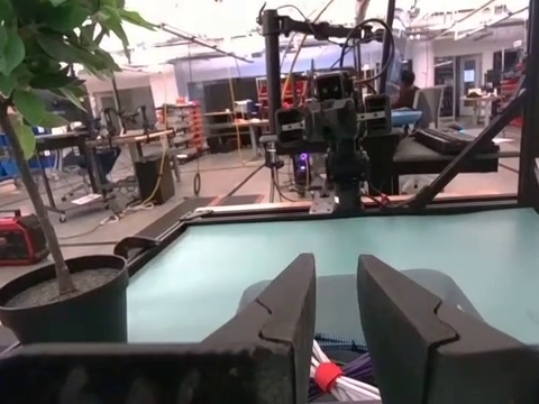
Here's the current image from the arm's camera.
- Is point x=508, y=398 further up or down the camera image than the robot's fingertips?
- Down
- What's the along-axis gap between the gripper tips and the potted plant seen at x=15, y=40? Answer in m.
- 0.183 metres
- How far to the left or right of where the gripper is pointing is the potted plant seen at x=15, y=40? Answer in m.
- 0.217 metres to the left
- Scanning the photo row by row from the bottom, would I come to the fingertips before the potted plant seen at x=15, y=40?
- Yes
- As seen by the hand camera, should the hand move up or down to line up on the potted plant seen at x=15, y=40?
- Up
